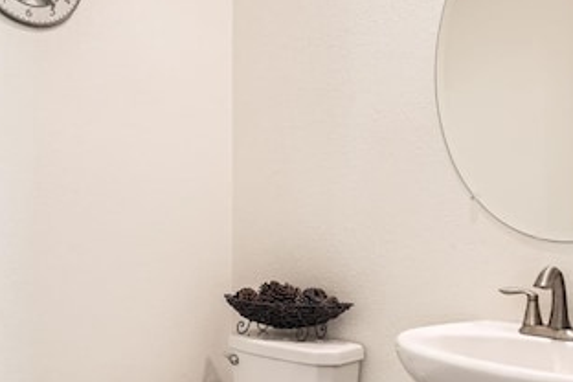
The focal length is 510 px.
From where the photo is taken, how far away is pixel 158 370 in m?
1.61

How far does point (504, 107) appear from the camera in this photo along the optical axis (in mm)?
1346

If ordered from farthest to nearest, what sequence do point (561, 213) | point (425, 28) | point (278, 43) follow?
point (278, 43) → point (425, 28) → point (561, 213)

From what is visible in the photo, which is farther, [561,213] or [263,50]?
[263,50]

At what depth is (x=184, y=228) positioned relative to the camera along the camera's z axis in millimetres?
1724

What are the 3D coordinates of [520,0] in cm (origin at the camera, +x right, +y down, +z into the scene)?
(53, -44, 135)

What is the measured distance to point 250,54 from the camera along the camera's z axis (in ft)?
6.15

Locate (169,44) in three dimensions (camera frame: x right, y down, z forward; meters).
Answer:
(-0.40, -0.49, 1.74)

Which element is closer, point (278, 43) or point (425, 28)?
point (425, 28)

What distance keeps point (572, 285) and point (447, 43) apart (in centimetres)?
65

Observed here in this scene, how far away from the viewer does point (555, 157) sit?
1269 millimetres

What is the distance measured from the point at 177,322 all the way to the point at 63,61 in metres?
0.90

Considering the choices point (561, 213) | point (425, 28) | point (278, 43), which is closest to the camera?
point (561, 213)

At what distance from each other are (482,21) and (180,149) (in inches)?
37.0

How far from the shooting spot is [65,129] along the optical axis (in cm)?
143

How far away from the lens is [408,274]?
1.43 metres

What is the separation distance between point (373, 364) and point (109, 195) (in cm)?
92

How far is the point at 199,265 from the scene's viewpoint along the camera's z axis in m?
1.77

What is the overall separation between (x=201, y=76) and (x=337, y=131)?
55 cm

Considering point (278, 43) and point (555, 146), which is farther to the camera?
point (278, 43)

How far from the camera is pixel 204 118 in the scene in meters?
1.83

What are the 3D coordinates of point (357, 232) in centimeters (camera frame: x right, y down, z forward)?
(19, 13, 153)

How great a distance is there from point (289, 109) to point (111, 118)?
578 millimetres
